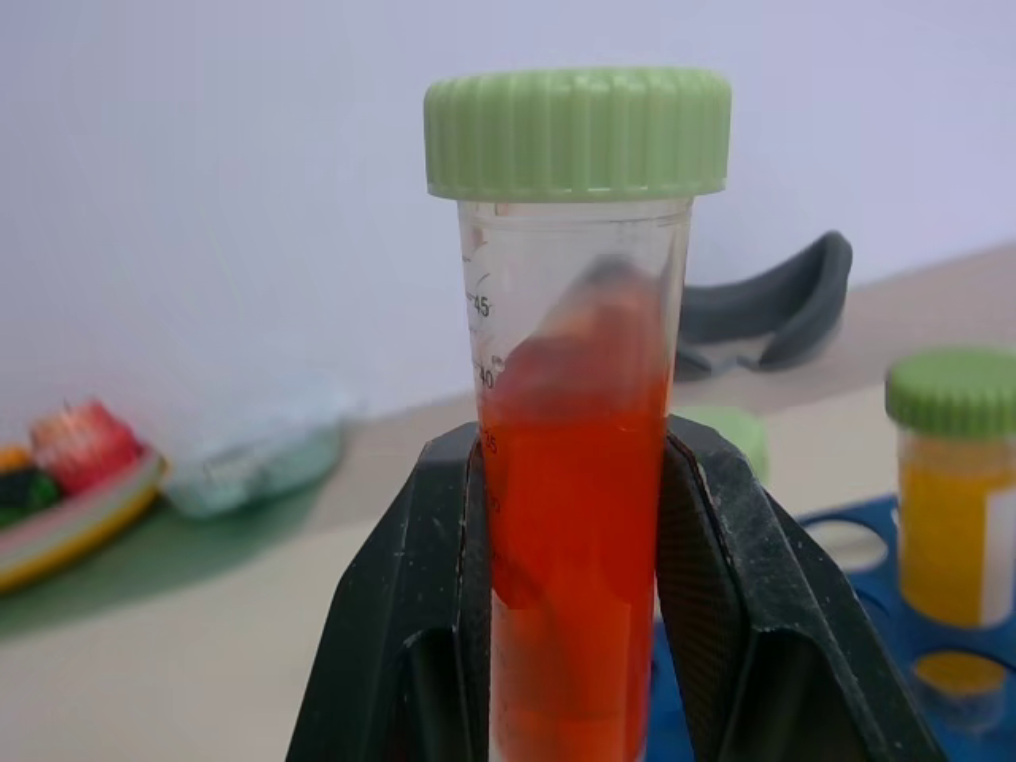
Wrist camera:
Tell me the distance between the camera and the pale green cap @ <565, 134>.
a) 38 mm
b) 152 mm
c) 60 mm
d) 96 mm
c

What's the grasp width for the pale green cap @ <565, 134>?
12 mm

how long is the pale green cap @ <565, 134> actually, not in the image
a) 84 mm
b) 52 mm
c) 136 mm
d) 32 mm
d

